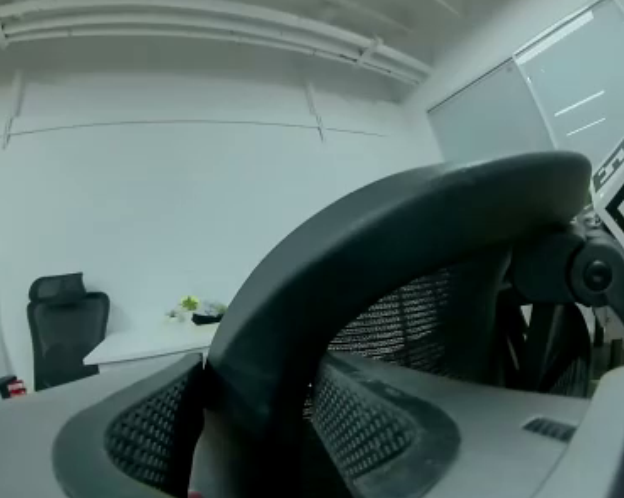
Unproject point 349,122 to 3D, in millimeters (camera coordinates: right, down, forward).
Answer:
(428, -1326, 2558)

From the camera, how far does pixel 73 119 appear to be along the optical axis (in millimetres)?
1215

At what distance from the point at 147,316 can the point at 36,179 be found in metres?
1.225

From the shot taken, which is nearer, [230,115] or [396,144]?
[230,115]

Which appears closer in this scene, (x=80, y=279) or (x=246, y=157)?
(x=80, y=279)

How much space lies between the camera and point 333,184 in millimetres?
2270

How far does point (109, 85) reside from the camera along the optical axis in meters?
1.375

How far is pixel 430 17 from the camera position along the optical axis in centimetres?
242.6

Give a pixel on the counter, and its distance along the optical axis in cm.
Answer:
(159, 336), 112.5 cm

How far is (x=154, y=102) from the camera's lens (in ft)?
5.103

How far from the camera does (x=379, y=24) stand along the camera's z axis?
8.500 feet

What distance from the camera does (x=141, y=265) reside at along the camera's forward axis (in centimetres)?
137.9

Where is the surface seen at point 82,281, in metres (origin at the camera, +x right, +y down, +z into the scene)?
(-1.244, 0.203, 1.059)

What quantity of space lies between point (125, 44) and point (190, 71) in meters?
0.681

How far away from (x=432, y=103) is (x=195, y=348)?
3.421 metres

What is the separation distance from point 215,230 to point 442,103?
2900 mm

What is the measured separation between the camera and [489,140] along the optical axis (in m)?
2.375

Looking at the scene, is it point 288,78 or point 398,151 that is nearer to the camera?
point 288,78
